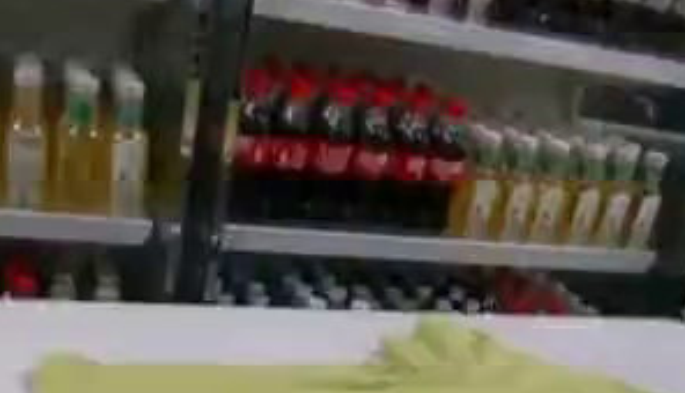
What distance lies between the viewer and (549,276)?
1715 millimetres

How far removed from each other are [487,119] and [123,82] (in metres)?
0.733

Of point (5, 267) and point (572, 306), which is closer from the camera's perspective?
point (5, 267)

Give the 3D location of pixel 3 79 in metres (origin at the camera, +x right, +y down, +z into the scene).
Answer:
(-0.493, -0.171, 1.085)

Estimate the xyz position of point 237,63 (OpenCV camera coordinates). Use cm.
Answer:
(-14.7, -18.0, 106.2)

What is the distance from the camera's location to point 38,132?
1071 mm

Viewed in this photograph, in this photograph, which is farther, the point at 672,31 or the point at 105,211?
the point at 672,31

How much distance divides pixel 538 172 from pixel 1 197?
919 mm

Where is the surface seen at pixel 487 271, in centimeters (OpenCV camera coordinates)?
(29.2, 15.8, 160.7)

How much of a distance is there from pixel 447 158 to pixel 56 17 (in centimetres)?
71.3

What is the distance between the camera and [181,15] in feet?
3.575

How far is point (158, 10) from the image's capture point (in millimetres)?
1212

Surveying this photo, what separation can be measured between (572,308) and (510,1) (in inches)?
24.72

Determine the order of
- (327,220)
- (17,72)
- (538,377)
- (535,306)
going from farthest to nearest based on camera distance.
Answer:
(535,306)
(327,220)
(17,72)
(538,377)

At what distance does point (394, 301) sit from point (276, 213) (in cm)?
33.7

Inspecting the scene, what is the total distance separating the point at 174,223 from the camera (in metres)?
1.081

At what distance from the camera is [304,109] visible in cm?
124.2

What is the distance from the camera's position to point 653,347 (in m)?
0.830

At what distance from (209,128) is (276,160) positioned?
18.7cm

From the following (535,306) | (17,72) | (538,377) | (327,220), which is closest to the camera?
(538,377)

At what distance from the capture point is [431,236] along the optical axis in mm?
1362

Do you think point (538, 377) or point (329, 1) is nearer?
point (538, 377)

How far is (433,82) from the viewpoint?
165.5 centimetres
